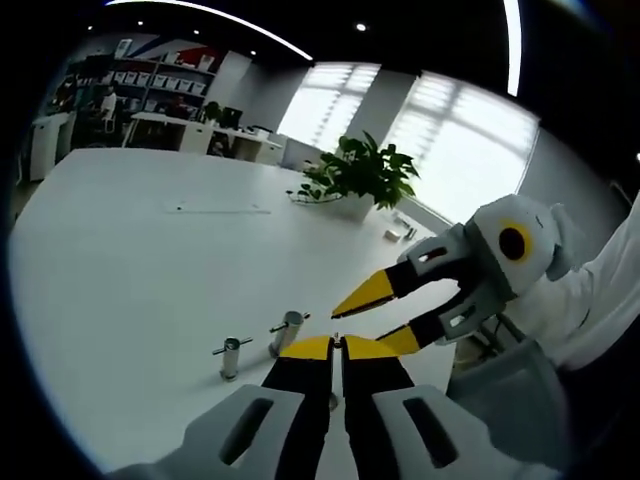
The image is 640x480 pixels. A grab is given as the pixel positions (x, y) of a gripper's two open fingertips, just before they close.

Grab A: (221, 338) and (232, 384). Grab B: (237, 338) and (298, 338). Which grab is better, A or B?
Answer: A

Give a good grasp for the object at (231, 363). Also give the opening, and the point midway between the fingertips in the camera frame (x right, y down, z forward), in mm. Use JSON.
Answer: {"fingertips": [[221, 341], [234, 381]], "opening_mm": 43, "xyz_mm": [-95, 102, 149]}

